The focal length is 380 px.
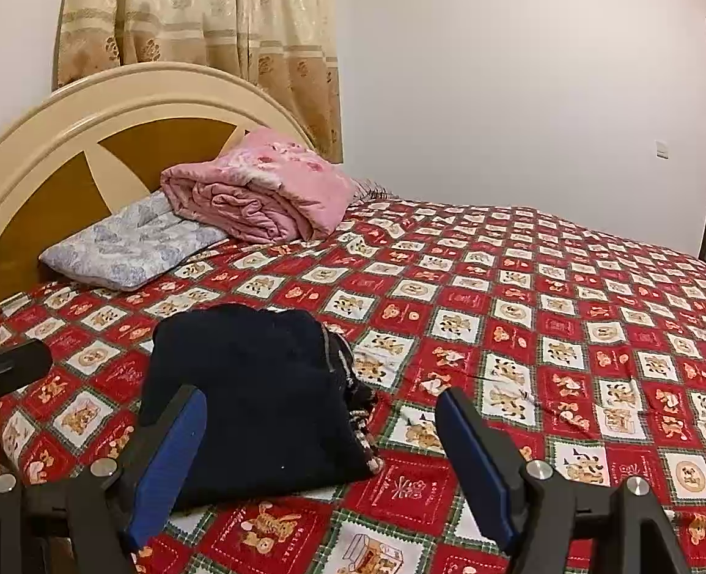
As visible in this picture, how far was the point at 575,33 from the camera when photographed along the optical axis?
1540mm

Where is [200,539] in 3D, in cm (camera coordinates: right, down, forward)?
(-12.5, 21.8, 25.0)

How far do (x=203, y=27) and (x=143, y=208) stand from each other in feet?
2.34

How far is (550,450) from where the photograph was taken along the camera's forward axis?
0.35 metres

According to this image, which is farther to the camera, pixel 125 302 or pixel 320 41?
pixel 320 41

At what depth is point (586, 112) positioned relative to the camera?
5.623 feet

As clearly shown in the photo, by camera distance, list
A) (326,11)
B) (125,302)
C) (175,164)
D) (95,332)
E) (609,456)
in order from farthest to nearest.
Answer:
(326,11)
(175,164)
(125,302)
(95,332)
(609,456)

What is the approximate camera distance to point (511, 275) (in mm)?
815

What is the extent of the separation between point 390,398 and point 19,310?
2.509ft

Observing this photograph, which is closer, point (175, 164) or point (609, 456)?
point (609, 456)

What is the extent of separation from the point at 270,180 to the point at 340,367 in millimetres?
661

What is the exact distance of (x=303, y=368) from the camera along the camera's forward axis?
0.40 meters

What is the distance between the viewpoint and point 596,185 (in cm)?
184.6

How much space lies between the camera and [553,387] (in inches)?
18.00

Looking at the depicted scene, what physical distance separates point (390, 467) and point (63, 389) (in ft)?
1.46

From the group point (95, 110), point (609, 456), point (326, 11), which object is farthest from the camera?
point (326, 11)

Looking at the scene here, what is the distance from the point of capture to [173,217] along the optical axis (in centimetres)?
97.4

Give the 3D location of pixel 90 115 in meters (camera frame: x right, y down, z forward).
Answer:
(-0.663, -0.450, 0.720)

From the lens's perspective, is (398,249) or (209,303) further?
(398,249)

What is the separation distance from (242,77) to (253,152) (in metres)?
0.41

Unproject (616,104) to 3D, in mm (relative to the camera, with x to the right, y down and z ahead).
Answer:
(1584, -1063, 1620)

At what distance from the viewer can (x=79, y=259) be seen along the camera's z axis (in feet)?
2.18

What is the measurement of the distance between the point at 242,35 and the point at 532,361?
142.7 cm
